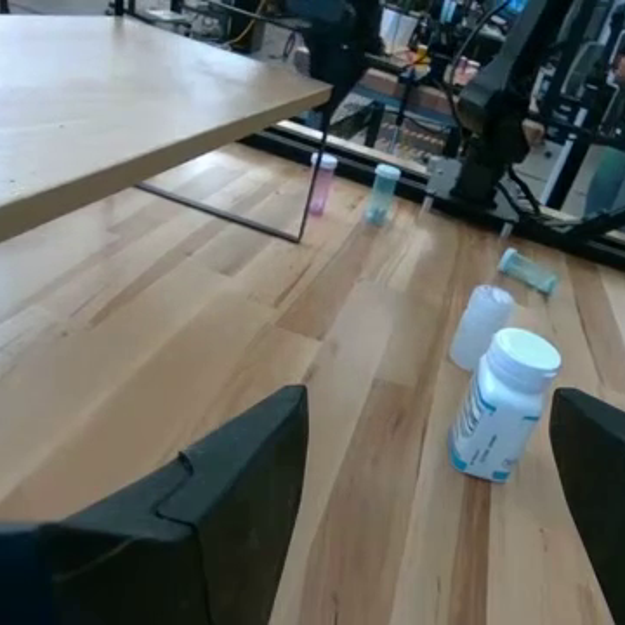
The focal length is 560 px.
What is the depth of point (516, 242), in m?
0.716
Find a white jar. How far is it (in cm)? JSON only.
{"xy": [499, 403], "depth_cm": 30.8}
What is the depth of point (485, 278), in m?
0.591
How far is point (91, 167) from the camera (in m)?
0.201
